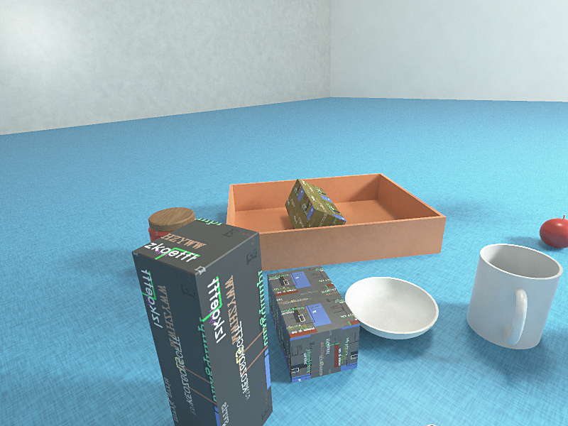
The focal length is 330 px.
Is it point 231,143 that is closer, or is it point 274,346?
point 274,346

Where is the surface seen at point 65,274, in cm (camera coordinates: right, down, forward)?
(-40.6, 11.4, 61.4)

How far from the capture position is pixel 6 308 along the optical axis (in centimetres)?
52.7

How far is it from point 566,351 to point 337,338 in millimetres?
289

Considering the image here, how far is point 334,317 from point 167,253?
22.0 cm

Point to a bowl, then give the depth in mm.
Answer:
(392, 307), 485 mm

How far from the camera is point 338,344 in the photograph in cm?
37.3

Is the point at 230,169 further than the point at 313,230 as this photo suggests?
Yes

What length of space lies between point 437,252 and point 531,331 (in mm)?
240

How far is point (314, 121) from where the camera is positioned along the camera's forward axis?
2.421 metres

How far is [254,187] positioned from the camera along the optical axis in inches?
33.16

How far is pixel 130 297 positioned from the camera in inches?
21.25

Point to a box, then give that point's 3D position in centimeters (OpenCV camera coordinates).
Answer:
(209, 322), at (-5.3, 7.7, 23.2)

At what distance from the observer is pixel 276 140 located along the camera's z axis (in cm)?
179.6

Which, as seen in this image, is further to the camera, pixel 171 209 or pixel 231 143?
pixel 231 143

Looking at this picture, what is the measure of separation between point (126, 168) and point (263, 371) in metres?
1.249

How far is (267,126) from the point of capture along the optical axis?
2283 mm

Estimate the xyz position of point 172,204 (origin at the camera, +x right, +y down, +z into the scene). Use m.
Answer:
(-0.314, -0.023, 0.933)

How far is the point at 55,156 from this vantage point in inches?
64.05
